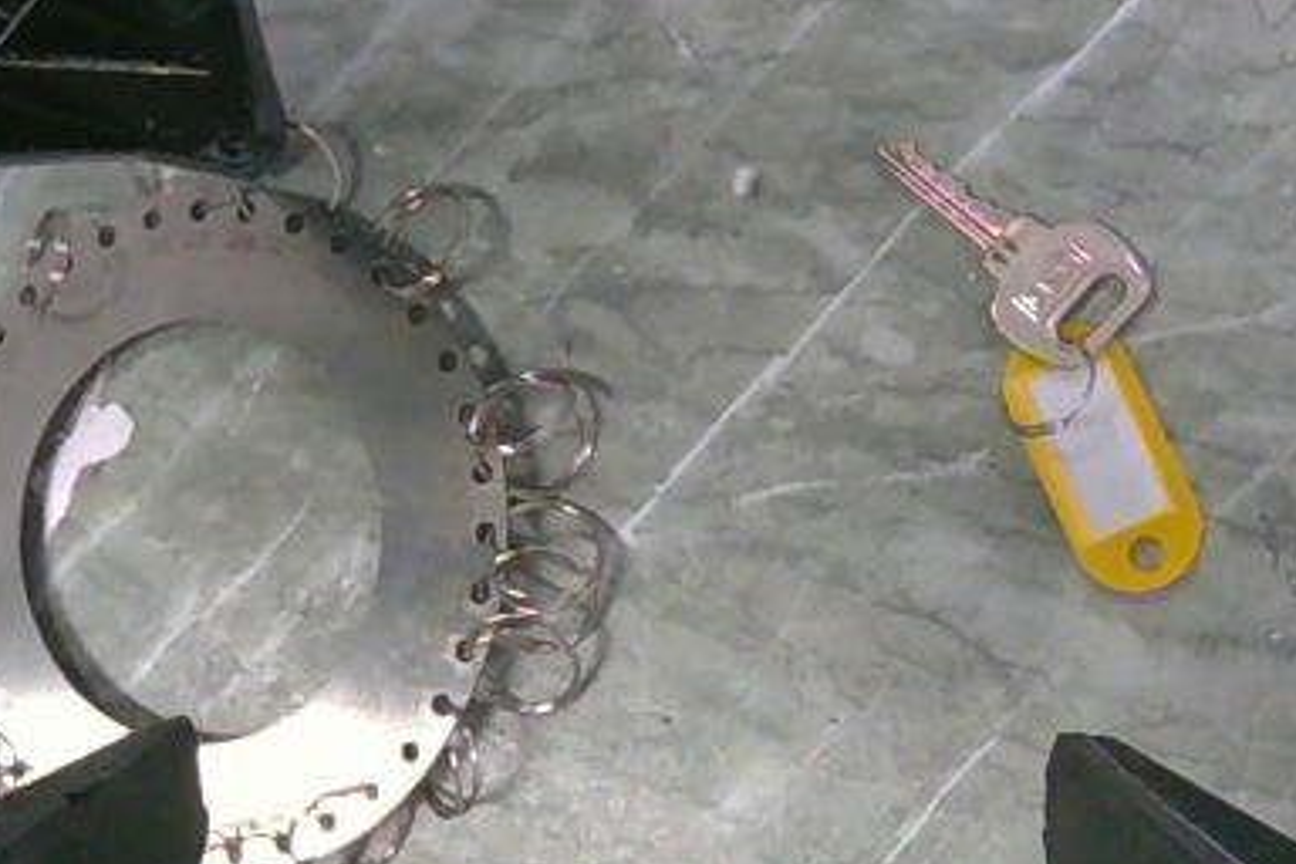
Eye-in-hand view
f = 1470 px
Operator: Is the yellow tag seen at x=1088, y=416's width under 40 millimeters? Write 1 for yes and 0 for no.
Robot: 1
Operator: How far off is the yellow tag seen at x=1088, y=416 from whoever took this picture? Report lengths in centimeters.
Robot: Approximately 25.2 centimeters.
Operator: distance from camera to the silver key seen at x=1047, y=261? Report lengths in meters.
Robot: Approximately 0.254 meters.
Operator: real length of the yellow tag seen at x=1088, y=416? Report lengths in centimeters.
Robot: Approximately 4.1 centimeters.
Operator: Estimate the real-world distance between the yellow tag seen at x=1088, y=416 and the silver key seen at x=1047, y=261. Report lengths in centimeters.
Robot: Approximately 2.8 centimeters.
